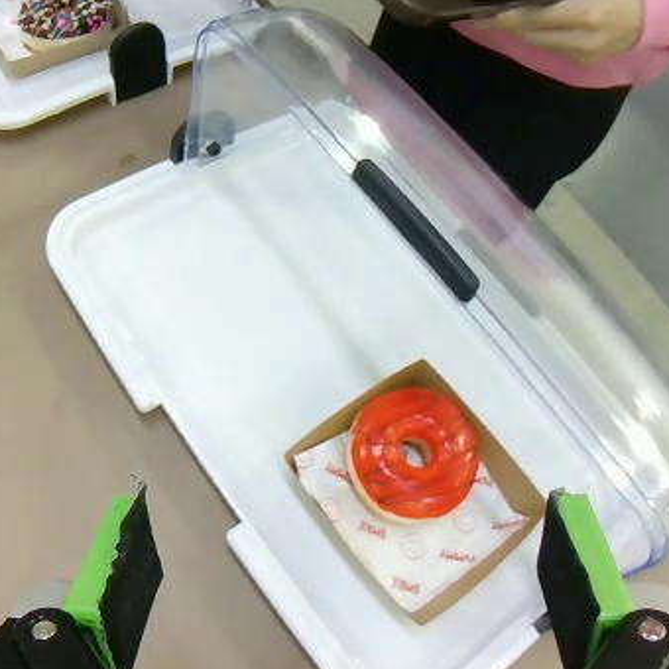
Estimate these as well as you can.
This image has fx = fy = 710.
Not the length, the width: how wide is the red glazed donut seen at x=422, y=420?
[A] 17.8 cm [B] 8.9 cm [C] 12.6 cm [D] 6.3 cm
[B]

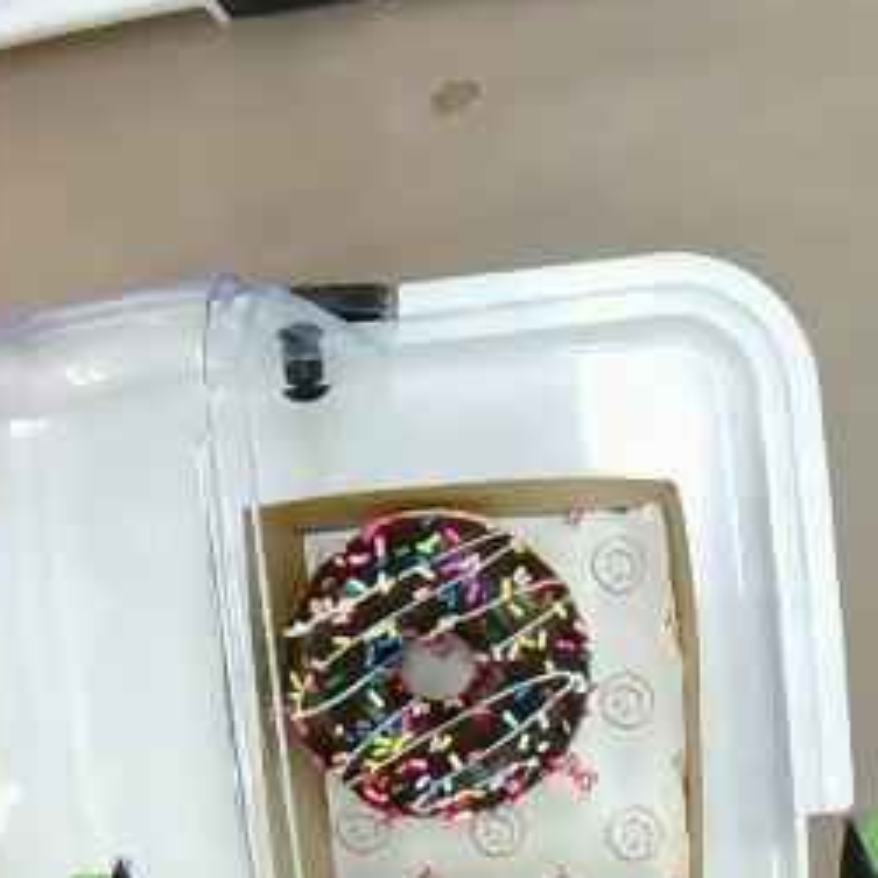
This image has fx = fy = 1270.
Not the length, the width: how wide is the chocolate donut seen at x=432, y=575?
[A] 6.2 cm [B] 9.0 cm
[B]

